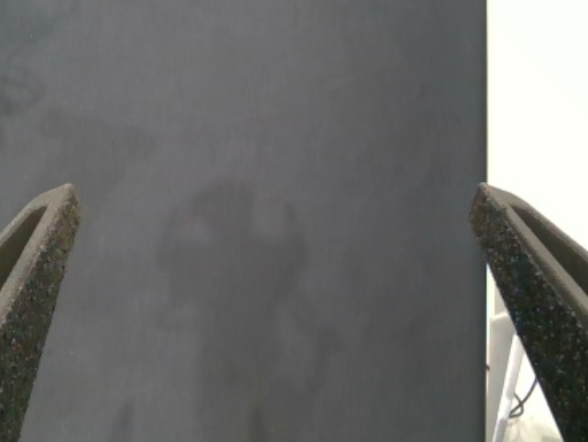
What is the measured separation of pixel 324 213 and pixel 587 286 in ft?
1.326

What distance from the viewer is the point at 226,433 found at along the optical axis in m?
0.412

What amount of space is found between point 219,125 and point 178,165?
62 millimetres

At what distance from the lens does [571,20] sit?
0.857 meters

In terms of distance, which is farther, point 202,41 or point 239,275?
point 202,41

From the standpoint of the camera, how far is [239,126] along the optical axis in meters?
0.518

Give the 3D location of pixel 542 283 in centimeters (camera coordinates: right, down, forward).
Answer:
(4.5, 1.1, 10.3)

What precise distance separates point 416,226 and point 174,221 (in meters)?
0.232

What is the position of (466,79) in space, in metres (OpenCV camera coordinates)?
(0.188, -0.156, 0.608)

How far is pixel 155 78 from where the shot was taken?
0.515 meters

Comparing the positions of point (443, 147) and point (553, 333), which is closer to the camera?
point (553, 333)

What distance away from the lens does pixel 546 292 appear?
0.101 meters

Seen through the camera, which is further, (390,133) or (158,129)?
(390,133)

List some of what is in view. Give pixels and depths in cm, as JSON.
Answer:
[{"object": "dark mat", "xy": [236, 128], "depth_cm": 51.6}]

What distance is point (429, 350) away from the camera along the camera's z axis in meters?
0.481

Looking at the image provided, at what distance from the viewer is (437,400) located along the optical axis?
0.466m

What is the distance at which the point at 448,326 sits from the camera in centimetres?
49.4

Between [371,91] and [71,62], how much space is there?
31.1cm
